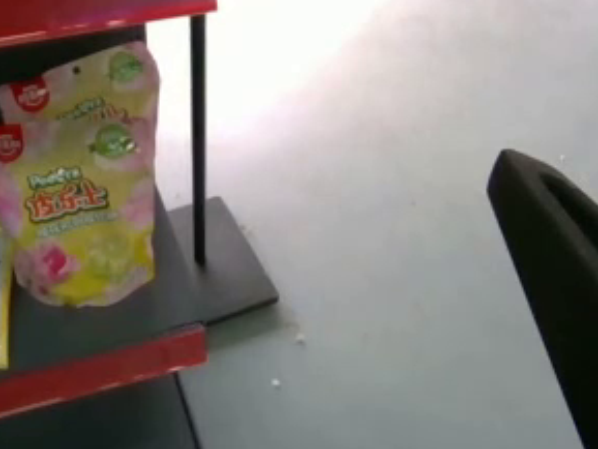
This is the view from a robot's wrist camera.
> In this picture, how far from the camera is the point at <431, 365>? Roughly is fine.
1.3 metres.
> Quick one: the point at <394, 447> nearer the lens than the point at <464, 274>? Reply YES or NO.
YES.
> The point at <71, 447> or the point at <147, 278>: which one is nearer the camera?
The point at <147, 278>.
> Depth to the point at <373, 334>, please. Roughly is fine.
1.4 metres.
> Distance, the point at <71, 447> to the point at <522, 25>? Roughly is fine.
1.8 metres.
> Could you estimate how far the point at <522, 25> is from the camera? Roughly is fine.
2.2 metres.
